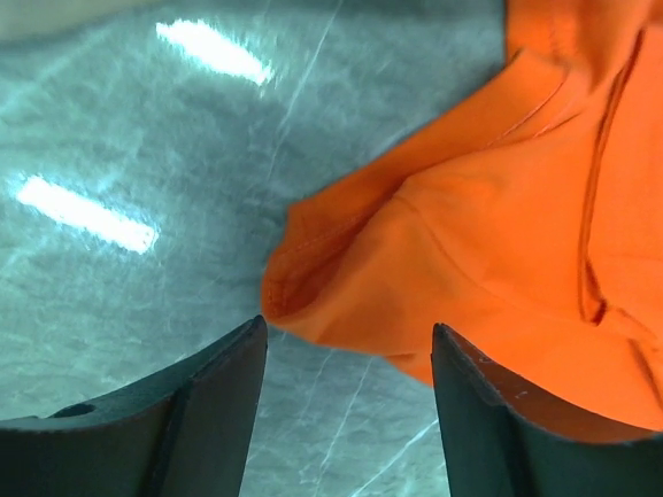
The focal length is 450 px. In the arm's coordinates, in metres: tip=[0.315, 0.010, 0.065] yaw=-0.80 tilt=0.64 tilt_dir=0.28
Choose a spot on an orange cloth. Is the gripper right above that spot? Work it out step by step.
Orange cloth: pixel (553, 220)
Going straight down, the gripper lands at: (323, 296)
Offset right in the image ~ 0.121 m
Offset up in the image ~ 0.022 m
Image right, in the arm's axes = (cos(yaw), sin(yaw)) = (cos(-0.80), sin(-0.80)) = (0.697, -0.717)
Image up, in the arm's axes = (-sin(yaw), cos(yaw)) = (0.717, 0.697)
Move = offset right * image right + offset up * image up = 0.121 * (0.697, -0.717) + 0.022 * (0.717, 0.697) = (0.100, -0.071) m
Target = tip + move = (0.315, 0.010) + (0.100, -0.071) = (0.415, -0.061) m
Distance to move = sqrt(0.100**2 + (-0.071)**2) = 0.123 m
Lined up (within 0.02 m)? 0.123 >= 0.02, so no
